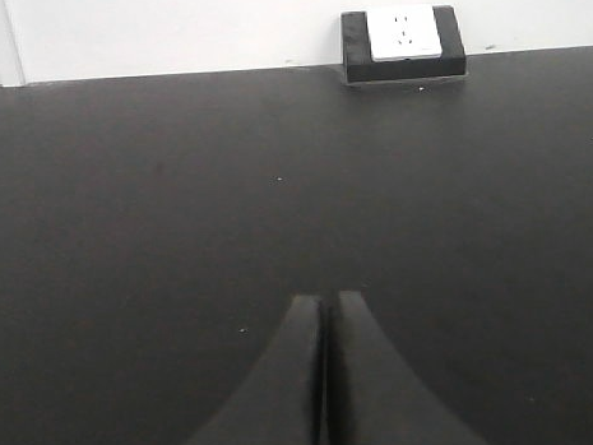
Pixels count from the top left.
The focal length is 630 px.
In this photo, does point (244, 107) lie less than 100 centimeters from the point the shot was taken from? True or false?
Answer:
True
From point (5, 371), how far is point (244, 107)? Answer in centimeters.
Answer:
41.9
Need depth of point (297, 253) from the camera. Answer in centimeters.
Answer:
45.0
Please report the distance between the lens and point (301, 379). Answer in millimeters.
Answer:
86
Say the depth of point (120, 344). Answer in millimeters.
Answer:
381
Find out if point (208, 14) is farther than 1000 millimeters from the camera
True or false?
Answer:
False
